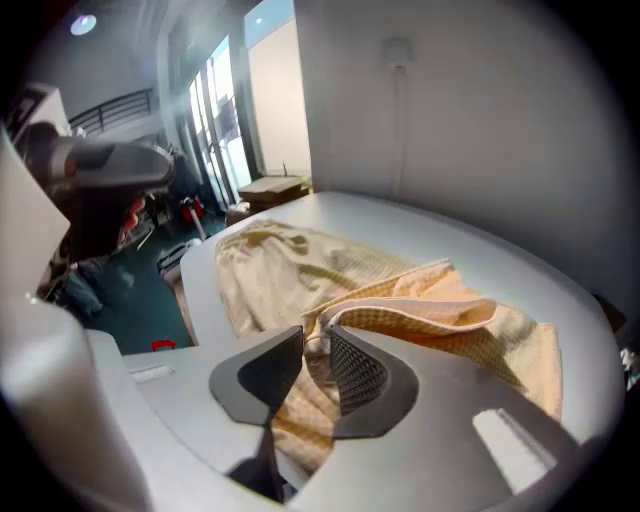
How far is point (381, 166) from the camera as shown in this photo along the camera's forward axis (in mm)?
466

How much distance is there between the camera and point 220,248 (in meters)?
0.30

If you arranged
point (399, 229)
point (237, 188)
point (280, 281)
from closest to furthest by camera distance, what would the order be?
point (280, 281)
point (399, 229)
point (237, 188)

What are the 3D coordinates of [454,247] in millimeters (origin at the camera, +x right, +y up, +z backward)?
(285, 11, -255)

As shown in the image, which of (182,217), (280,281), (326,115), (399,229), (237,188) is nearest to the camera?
(280,281)

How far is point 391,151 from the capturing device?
1.373 ft

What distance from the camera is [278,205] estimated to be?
1.769 feet

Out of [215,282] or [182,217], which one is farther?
[182,217]

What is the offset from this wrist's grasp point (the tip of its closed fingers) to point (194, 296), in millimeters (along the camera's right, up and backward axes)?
(-202, -20, -98)

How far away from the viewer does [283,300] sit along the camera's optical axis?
0.607 feet

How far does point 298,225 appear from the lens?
37.2 centimetres

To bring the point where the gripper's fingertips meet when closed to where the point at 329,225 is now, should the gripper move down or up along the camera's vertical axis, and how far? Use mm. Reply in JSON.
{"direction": "up", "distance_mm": 118}

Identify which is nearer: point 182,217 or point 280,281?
point 280,281

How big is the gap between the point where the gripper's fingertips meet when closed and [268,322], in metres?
0.08

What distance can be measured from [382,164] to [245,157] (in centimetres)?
129.4

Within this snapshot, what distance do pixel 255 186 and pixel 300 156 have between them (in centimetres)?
52.7

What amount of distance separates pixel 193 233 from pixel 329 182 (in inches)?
93.13

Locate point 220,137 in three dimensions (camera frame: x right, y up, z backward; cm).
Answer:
(-112.4, 131.2, -127.8)

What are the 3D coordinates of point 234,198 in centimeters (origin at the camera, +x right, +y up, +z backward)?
(-112.5, 71.9, -178.3)

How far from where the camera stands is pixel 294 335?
9.1cm

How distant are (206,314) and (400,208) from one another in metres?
0.53

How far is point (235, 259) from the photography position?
0.26 meters

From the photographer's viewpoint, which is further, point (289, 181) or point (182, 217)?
point (182, 217)

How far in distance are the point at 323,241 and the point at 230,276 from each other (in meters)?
0.17

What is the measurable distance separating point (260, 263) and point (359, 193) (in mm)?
487

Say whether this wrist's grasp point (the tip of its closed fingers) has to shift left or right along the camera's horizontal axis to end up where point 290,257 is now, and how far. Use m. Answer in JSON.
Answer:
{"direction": "left", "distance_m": 0.039}

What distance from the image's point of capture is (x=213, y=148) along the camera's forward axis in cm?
140.0
